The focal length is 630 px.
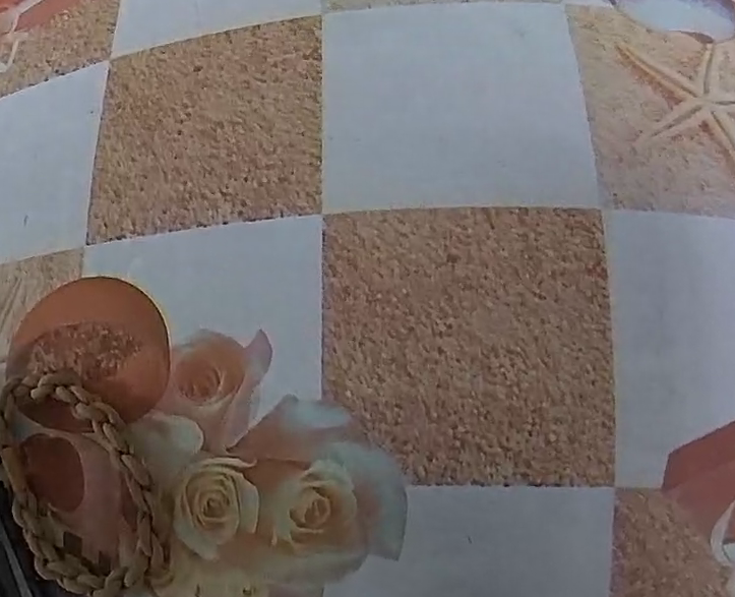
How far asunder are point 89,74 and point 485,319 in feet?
0.463

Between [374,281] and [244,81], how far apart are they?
70mm

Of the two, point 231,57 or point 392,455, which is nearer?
point 392,455

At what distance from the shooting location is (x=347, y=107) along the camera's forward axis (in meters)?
0.159

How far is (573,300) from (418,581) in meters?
0.073

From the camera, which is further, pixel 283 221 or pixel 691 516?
pixel 283 221

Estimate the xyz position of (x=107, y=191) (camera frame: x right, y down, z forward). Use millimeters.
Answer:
(-71, -33, 165)

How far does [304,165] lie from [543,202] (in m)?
0.059

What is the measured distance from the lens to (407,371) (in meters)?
0.140

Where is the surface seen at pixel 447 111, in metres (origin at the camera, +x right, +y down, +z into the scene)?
(0.020, -0.048, 0.155)

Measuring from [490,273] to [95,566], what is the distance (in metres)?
0.123

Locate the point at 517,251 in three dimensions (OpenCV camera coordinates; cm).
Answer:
(3.5, -1.2, 14.3)

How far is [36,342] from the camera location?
0.158 metres

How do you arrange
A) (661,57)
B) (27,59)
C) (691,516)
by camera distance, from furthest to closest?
(27,59), (661,57), (691,516)

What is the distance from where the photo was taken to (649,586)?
4.75 inches

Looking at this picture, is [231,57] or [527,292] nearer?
[527,292]

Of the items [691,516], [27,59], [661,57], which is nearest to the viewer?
[691,516]

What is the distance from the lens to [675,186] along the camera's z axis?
14.2cm

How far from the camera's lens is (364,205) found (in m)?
0.151

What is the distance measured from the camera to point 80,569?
140 millimetres

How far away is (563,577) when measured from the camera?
0.124 meters

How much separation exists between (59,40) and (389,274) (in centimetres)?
14.3

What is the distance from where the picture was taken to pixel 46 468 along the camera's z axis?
0.149 metres
